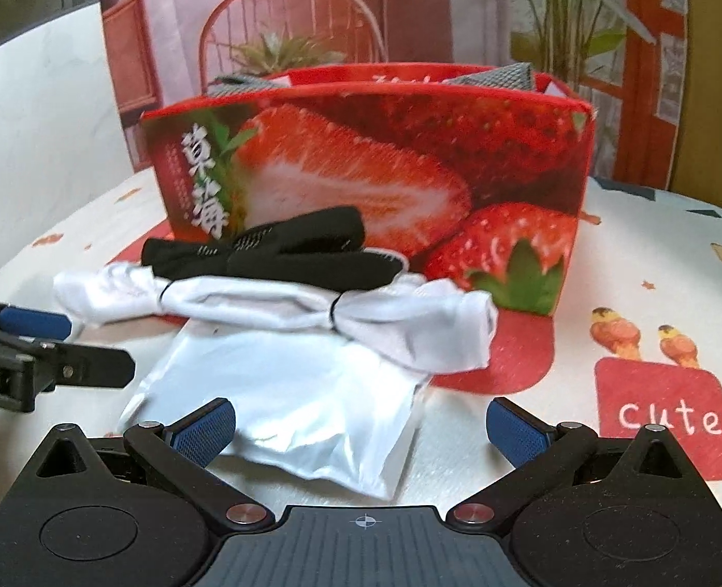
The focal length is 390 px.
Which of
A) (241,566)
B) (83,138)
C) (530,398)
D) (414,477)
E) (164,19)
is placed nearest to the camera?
(241,566)

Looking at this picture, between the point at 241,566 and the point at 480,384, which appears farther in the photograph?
the point at 480,384

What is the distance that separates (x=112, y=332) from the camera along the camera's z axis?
237mm

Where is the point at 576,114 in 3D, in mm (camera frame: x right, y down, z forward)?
(99, -84, 145)

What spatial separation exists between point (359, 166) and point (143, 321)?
0.181 metres

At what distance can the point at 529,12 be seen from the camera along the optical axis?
0.433m

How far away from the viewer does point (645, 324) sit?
20.2 cm

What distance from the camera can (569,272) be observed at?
25.4cm

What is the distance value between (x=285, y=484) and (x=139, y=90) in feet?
3.209

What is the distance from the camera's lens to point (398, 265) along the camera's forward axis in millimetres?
199

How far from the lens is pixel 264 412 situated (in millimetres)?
169

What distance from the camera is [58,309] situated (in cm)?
26.9

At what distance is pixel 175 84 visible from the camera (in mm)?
710

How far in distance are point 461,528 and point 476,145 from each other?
17.1 cm

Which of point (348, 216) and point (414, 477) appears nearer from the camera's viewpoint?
point (414, 477)

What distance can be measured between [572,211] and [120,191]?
0.613 metres

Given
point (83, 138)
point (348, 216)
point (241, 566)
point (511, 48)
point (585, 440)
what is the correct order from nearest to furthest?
point (241, 566) < point (585, 440) < point (348, 216) < point (511, 48) < point (83, 138)

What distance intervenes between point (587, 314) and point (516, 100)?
141 mm

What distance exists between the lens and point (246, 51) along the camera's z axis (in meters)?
0.626

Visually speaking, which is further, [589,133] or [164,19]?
[164,19]

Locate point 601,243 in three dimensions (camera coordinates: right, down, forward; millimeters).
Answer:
(206, -45, 285)

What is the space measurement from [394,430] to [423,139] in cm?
14.0

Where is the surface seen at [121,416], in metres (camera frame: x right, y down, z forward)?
(-0.133, 0.067, 0.177)
